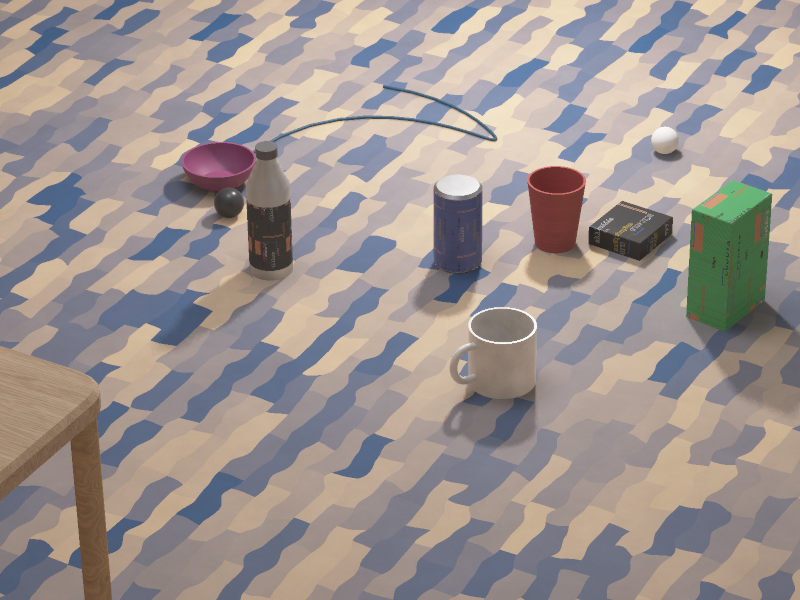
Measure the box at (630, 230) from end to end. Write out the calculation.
Physical size ≈ 9.4 cm
Endpoints: (598, 219), (662, 241)
Size in the image = sqrt((662 - 598)^2 + (241 - 219)^2) = 68 px
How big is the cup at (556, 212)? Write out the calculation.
Physical size ≈ 11.9 cm
Endpoints: (556, 166), (556, 252)
Size in the image = 252 - 166 = 86 px
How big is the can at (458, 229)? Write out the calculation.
Physical size ≈ 13.4 cm
Endpoints: (458, 175), (458, 273)
Size in the image = 273 - 175 = 98 px
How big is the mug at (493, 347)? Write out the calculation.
Physical size ≈ 11.7 cm
Endpoints: (492, 397), (494, 308)
Size in the image = sqrt((494 - 492)^2 + (397 - 308)^2) = 89 px
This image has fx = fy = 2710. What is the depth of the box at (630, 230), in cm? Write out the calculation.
Distance from the camera = focal length * physical size / size in the image = 2710 * 9.4 / 68 = 374.6 cm
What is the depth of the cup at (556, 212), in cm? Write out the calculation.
Distance from the camera = focal length * physical size / size in the image = 2710 * 11.9 / 86 = 375.0 cm
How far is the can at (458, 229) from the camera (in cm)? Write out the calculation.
Distance from the camera = focal length * physical size / size in the image = 2710 * 13.4 / 98 = 370.6 cm
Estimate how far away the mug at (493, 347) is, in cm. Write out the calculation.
Distance from the camera = focal length * physical size / size in the image = 2710 * 11.7 / 89 = 356.3 cm
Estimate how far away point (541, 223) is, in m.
3.710
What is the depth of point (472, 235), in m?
3.661
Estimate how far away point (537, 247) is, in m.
3.746
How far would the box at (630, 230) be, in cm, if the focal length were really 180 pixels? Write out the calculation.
Distance from the camera = focal length * physical size / size in the image = 180 * 9.4 / 68 = 24.9 cm
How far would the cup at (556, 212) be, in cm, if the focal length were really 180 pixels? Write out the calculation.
Distance from the camera = focal length * physical size / size in the image = 180 * 11.9 / 86 = 24.9 cm
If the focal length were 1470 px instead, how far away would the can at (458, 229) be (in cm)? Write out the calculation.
Distance from the camera = focal length * physical size / size in the image = 1470 * 13.4 / 98 = 201.0 cm
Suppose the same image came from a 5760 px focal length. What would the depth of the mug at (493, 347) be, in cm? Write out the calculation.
Distance from the camera = focal length * physical size / size in the image = 5760 * 11.7 / 89 = 757.2 cm
